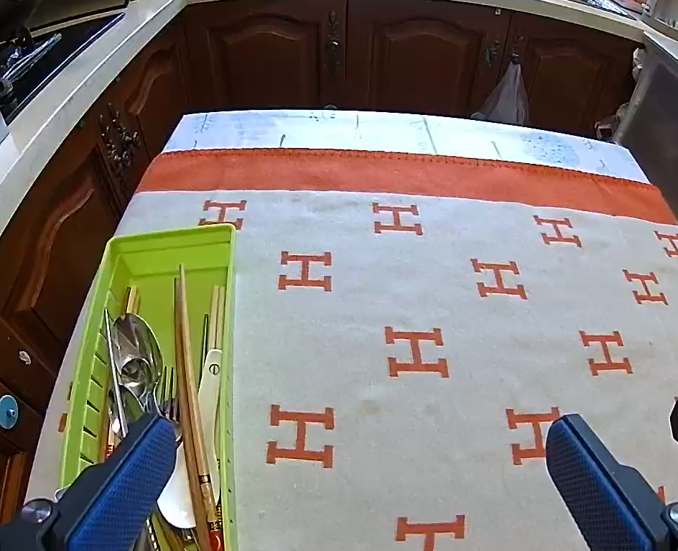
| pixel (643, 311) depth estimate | 36.3 cm |
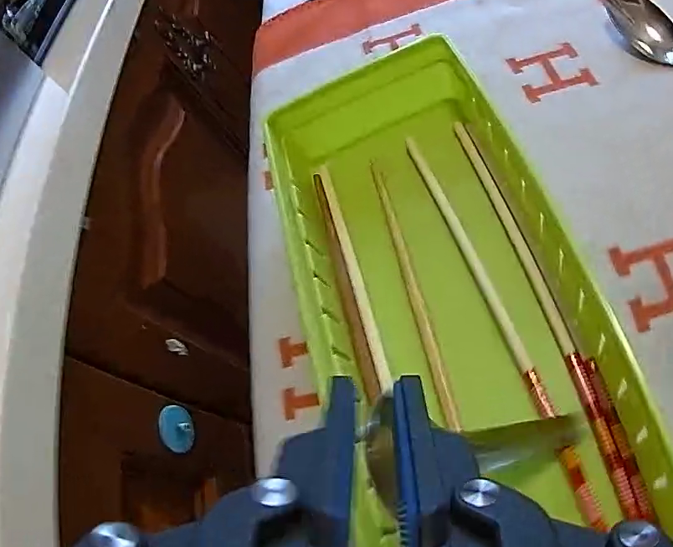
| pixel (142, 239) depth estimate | 40.6 cm |
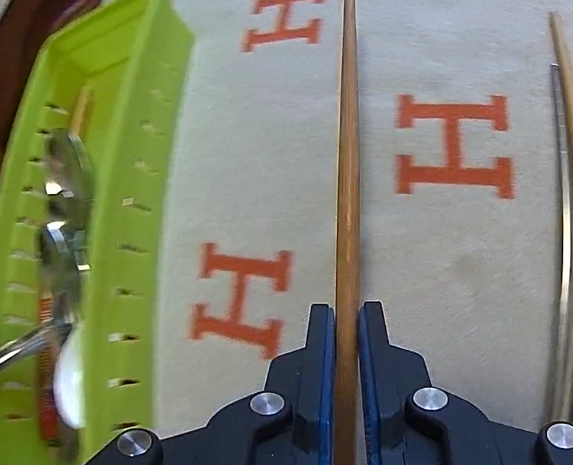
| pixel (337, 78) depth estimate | 19.0 cm |
